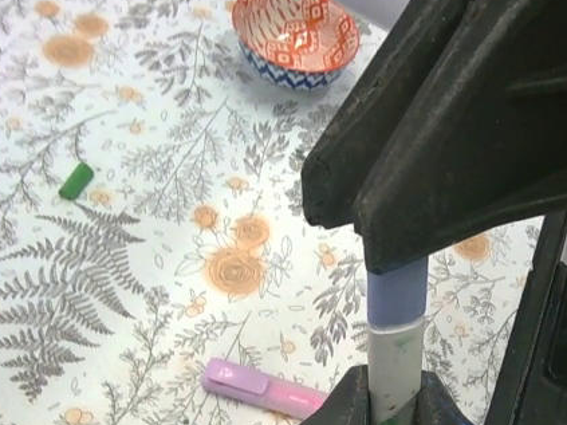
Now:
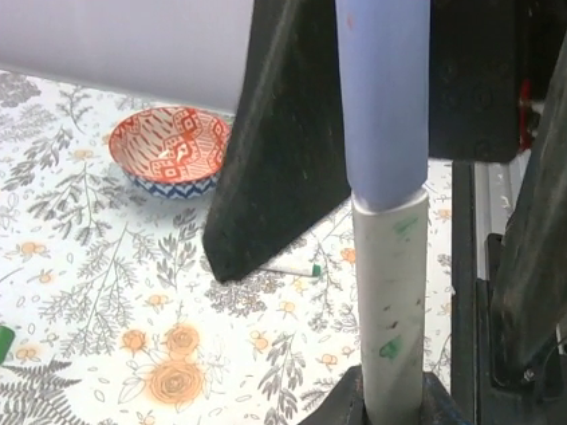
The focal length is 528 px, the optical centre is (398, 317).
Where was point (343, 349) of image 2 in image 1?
hidden
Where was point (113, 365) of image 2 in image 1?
[179, 235]
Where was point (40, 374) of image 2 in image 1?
[108, 222]
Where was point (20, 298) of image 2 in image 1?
[107, 141]
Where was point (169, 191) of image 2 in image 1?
[280, 75]
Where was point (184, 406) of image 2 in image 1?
[237, 298]
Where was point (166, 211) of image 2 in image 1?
[269, 96]
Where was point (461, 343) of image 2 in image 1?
[525, 322]
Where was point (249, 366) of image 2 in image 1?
[311, 278]
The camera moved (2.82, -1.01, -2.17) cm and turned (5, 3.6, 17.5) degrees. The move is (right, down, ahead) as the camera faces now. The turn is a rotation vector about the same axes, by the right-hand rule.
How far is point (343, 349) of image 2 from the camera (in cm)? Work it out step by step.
Same point in image 1: hidden, so can't triangulate
Depth ≈ 48.3 cm
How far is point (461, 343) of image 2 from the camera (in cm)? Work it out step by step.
Same point in image 1: (525, 322)
Lens distortion: small
Without the rotation = (525, 322) rotated by (-5, -3.6, -17.5) degrees = (494, 334)
Parallax in x = 494 - 461 = 33 px
Pixels from centre = 494 - 398 = 96 px
Depth = (focal length · move right - pixels from centre · move ahead) / parallax = (528 · 2.82 - 96 · (-2.17)) / 33 = (1488.96 - (-208.32)) / 33 = 1697.28 / 33 = 51.4 cm
